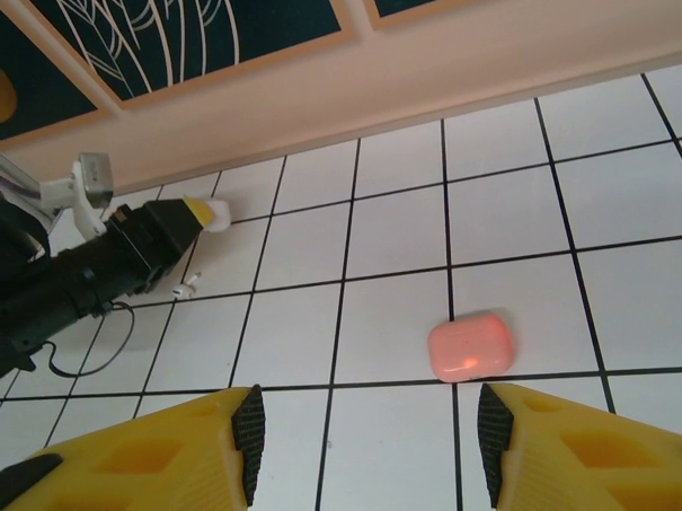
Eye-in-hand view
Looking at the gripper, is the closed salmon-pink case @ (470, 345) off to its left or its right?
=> right
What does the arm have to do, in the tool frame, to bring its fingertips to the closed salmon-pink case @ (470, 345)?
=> right: 76mm; down: 134mm; forward: 185mm
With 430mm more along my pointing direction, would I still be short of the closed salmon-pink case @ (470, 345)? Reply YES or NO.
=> NO
